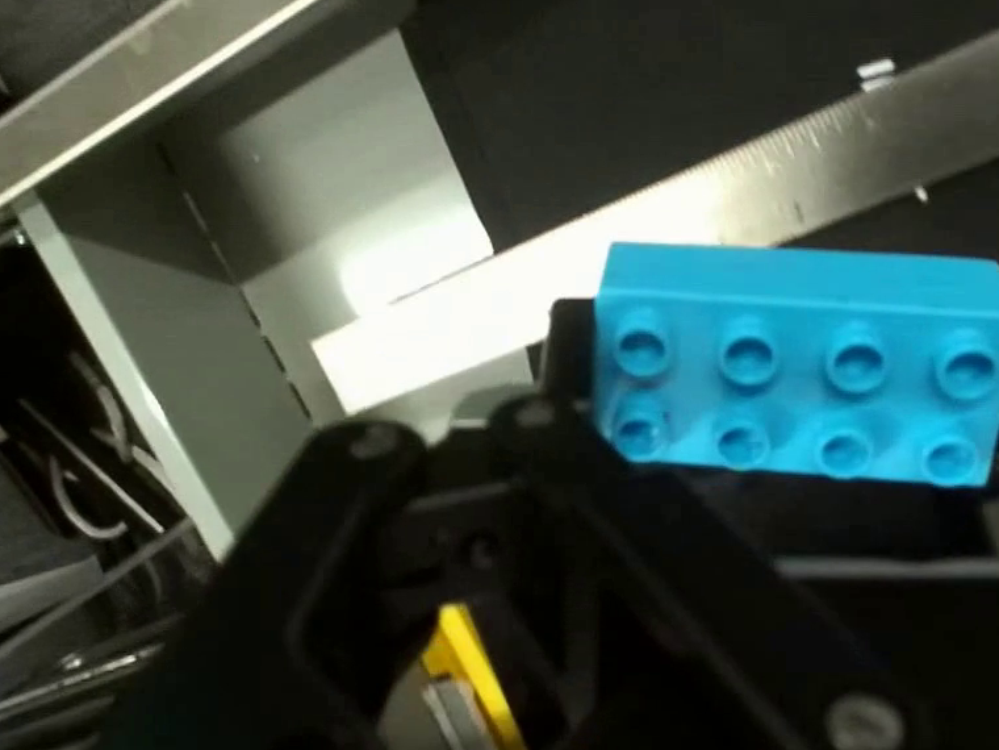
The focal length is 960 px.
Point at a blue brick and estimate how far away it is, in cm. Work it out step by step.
Pixel: (809, 363)
Edge pixels: (800, 473), (813, 251)
Span in pixels = √((813 − 800)² + (473 − 251)²) = 222 px
Real span ≈ 3.6 cm
Distance from the camera = focal length × real span ÷ span in pixels = 960 × 3.6 ÷ 222 = 15.6 cm
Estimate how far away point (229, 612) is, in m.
0.086
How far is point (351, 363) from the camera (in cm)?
31.8
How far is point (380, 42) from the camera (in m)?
0.315
